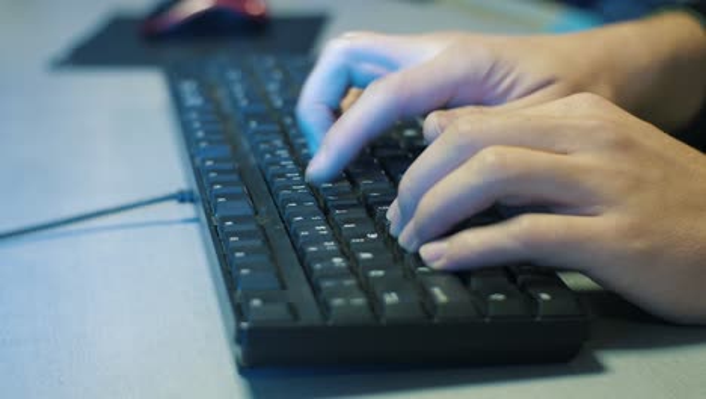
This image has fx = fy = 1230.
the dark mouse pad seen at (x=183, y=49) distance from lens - 105.3 centimeters
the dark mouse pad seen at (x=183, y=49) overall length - 23.2 centimeters
